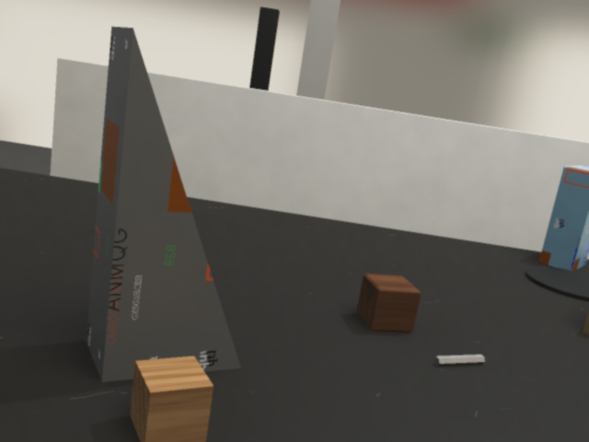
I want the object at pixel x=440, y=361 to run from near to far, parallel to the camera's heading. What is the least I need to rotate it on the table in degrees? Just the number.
67
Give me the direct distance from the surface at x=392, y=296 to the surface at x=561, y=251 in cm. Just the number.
32.8
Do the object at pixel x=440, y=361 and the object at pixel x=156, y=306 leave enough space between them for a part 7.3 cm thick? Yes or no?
Yes
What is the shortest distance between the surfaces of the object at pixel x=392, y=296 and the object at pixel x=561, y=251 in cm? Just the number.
29.2
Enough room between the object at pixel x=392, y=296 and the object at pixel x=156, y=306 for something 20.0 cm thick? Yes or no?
No
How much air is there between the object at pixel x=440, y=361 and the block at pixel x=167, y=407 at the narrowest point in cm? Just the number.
16.3
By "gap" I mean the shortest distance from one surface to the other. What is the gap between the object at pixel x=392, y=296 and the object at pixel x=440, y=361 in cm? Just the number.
4.1
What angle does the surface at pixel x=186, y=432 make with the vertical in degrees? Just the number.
0
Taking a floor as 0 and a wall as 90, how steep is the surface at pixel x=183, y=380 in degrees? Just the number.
0
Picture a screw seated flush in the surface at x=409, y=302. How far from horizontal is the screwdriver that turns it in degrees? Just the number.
0
